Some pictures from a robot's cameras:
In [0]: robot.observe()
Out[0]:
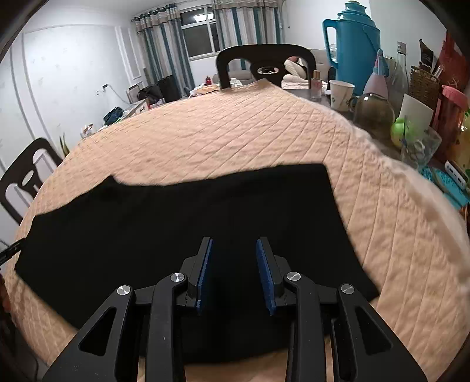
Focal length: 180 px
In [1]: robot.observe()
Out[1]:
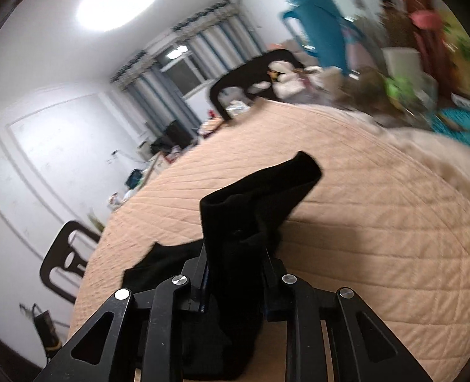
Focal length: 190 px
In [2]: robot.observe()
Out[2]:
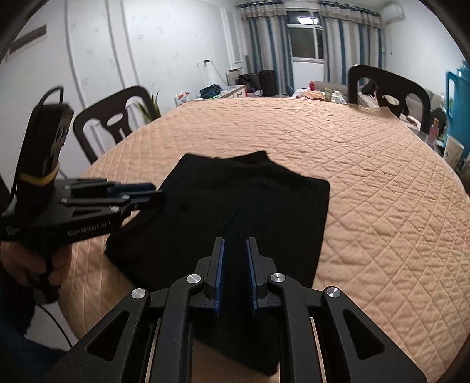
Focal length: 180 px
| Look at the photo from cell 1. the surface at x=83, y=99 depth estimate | 217.9cm. |
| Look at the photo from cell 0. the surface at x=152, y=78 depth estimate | 324.4cm. |
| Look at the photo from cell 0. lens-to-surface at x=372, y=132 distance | 29.0cm. |
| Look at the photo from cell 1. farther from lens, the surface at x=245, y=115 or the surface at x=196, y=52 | The surface at x=196, y=52. |
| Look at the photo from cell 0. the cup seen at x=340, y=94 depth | 34.2cm. |
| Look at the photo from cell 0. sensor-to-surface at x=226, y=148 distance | 28.4cm. |
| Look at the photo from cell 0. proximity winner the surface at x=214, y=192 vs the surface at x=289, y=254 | The surface at x=289, y=254. |
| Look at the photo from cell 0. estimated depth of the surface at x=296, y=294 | 6.7cm. |
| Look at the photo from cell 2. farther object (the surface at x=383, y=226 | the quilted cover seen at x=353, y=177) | The quilted cover seen at x=353, y=177. |
